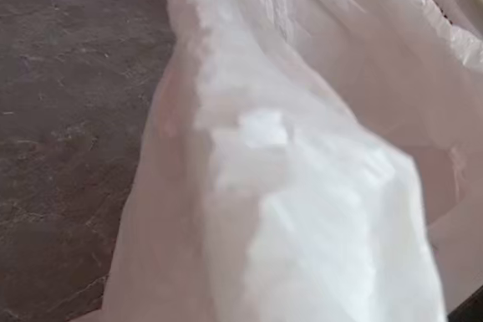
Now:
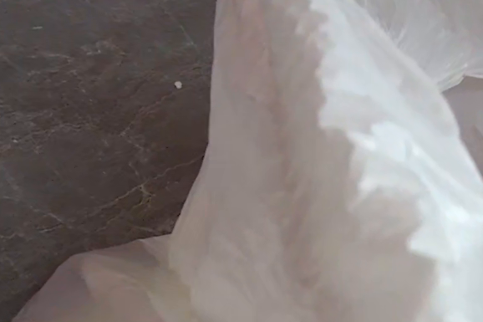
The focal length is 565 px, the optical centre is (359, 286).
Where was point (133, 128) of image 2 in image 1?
[98, 217]
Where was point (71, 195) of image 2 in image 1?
[30, 289]
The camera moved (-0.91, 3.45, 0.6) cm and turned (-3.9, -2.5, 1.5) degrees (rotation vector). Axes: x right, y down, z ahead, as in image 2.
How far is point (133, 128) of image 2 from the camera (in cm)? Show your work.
In image 1: (98, 217)
Lens distortion: small, but non-square pixels can throw off triangulation
Depth ≈ 38.0 cm
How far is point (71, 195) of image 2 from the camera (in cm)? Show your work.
In image 1: (30, 289)
Lens distortion: small, but non-square pixels can throw off triangulation
Depth ≈ 33.3 cm
